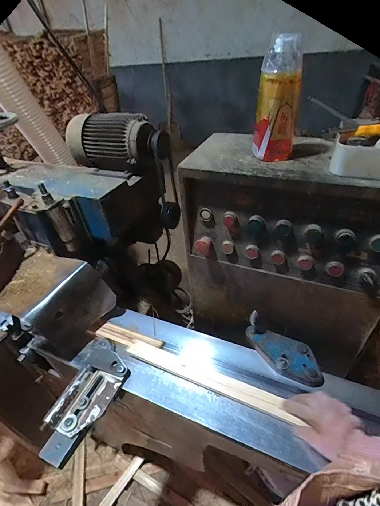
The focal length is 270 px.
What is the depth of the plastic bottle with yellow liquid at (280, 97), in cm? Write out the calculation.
Edges: (286, 32), (271, 162)
Real size: about 23.8 cm
Apparent size = sqrt((286 - 271)^2 + (162 - 32)^2) = 131 px
Depth = focal length * real size / apparent size = 270 * 23.8 / 131 = 49.1 cm
